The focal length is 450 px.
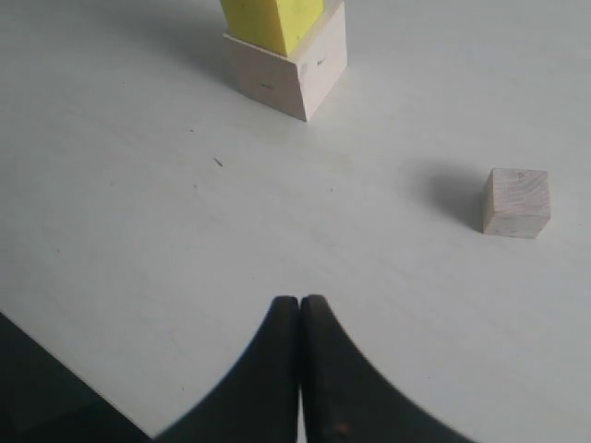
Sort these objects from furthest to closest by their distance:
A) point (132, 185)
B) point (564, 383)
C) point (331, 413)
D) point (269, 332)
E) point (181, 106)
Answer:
point (181, 106) > point (132, 185) > point (564, 383) > point (269, 332) > point (331, 413)

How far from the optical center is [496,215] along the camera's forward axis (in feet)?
1.11

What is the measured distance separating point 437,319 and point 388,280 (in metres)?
0.05

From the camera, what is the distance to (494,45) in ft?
1.50

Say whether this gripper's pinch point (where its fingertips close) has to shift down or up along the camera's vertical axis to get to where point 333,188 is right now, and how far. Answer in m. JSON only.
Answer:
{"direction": "up", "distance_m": 0.047}

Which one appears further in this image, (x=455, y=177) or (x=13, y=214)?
(x=13, y=214)

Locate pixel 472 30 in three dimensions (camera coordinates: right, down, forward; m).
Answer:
(0.183, -0.176, 0.470)

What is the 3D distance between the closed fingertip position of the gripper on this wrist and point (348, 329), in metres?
0.24

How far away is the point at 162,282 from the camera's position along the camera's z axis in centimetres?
39.5

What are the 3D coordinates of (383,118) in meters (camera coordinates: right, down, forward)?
(0.087, -0.081, 0.438)

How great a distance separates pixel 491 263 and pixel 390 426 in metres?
0.33

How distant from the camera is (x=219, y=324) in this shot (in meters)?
0.37

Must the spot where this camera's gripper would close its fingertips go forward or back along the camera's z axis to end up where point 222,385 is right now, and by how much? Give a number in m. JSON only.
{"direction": "back", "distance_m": 0.043}

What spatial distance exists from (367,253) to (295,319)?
11.19 inches

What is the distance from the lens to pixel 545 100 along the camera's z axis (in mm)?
419

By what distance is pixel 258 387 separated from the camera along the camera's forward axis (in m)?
0.08

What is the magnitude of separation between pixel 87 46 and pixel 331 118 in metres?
0.32

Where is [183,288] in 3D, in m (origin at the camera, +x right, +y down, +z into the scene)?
(-0.094, 0.073, 0.389)

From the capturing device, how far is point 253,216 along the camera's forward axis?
412 mm

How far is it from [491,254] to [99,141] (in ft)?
1.29

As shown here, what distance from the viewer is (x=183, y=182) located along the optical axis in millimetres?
440

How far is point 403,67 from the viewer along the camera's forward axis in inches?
18.19

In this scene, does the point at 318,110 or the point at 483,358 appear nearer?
the point at 483,358

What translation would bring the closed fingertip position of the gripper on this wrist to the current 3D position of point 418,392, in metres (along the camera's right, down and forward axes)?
(0.087, 0.101, 0.205)

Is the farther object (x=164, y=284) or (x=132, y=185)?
(x=132, y=185)

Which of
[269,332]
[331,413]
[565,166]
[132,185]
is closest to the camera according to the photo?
[331,413]

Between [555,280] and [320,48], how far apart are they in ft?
0.87
